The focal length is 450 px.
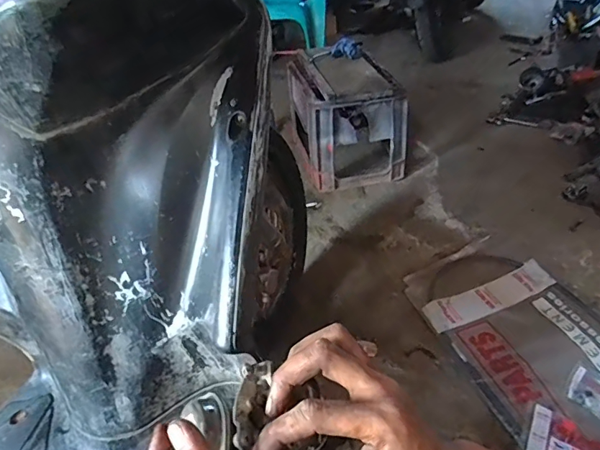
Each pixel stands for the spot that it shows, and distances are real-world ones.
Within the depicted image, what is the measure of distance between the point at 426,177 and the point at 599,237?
472 millimetres

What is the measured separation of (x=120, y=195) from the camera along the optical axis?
43.0 centimetres

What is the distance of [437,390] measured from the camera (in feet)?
2.687

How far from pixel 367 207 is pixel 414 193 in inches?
6.07

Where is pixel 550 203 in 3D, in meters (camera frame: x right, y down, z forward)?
(0.647, -0.055, 1.170)

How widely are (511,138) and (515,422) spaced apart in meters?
0.993

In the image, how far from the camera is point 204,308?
44.2 centimetres

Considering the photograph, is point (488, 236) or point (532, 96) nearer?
point (488, 236)

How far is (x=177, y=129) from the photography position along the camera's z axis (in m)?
0.426

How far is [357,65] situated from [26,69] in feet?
3.515

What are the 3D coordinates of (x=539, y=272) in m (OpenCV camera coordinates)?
(0.512, 0.101, 0.967)

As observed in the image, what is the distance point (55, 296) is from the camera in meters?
0.442

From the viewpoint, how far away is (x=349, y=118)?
1.236m

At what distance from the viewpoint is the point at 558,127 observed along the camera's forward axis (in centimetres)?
151.7

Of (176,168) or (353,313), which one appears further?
(353,313)

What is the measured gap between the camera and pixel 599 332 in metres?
0.844

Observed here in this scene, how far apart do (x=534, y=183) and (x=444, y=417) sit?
0.773 meters

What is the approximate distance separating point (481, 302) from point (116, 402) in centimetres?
72.9

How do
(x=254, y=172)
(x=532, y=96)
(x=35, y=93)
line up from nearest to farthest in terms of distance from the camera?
(x=35, y=93), (x=254, y=172), (x=532, y=96)

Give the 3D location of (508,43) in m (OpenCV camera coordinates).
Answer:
(1.125, -0.978, 2.434)

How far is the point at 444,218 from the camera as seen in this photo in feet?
3.774

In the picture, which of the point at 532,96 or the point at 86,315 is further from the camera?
the point at 532,96

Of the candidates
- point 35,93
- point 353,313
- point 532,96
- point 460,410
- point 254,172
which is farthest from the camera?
point 532,96
